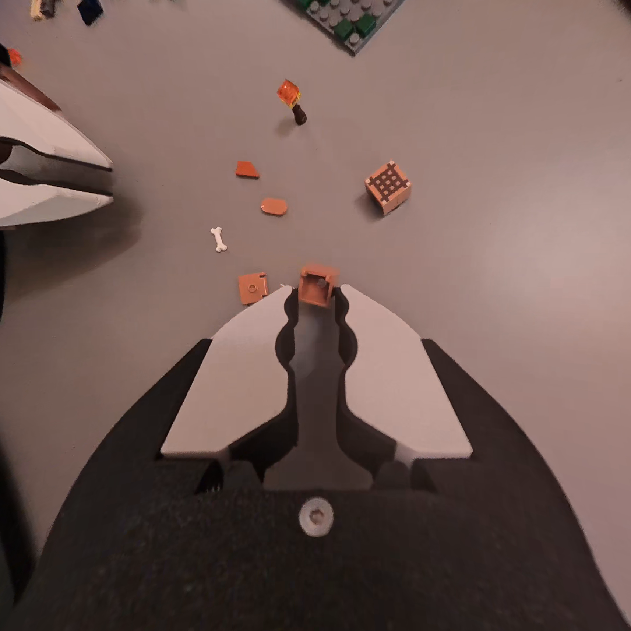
what is distance between the spot at pixel column 77, row 202 and the spot at pixel column 495, row 48
Use inches.
From the spot at pixel column 77, row 202 to the spot at pixel column 495, row 48 it is 8.4in.
Camera distance of the spot at pixel column 98, row 296? Use inches.
Measured from the camera, the spot at pixel column 98, row 296 is 8.0in away.
Find the distance between the spot at pixel column 122, row 287 and the camera. Use inches.
Relative to the camera, the spot at pixel column 122, row 287 sits at a depth of 7.8in.
Does the spot at pixel column 77, row 202 lie farther from the camera than the spot at pixel column 175, row 147?
Nope
